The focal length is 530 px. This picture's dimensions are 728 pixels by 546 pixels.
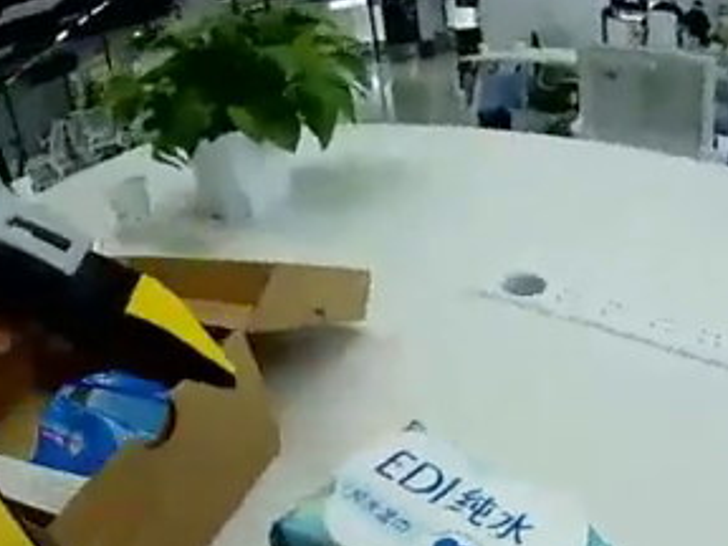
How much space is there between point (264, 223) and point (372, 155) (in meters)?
0.337

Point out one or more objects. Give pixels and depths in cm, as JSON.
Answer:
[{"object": "potted green plant", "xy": [218, 92], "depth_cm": 64.3}, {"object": "round grommet", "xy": [524, 286], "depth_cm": 46.9}, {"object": "brown cardboard shoe box", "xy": [155, 458], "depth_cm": 22.8}, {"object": "long white strip", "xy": [650, 332], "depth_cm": 37.8}]

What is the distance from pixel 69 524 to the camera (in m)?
0.181

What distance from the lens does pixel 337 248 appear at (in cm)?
60.2

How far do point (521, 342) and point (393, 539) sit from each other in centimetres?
24.4

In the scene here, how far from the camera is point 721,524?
8.42 inches

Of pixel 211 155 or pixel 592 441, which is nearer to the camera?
pixel 592 441

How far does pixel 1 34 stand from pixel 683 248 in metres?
6.570

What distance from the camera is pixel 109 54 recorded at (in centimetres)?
538.9

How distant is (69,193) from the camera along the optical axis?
1.321m

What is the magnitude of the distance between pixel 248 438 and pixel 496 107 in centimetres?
418.3

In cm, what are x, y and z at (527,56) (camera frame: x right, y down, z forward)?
(112.2, -156.5, 345.1)

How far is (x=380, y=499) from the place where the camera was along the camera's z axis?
0.657ft

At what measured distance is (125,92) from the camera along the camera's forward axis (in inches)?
26.58

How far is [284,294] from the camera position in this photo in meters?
0.313

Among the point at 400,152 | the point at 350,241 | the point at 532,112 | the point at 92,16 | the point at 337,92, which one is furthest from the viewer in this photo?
the point at 92,16

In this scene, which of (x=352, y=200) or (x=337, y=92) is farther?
(x=352, y=200)

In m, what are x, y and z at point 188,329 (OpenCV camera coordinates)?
(-0.062, 0.019, 0.181)
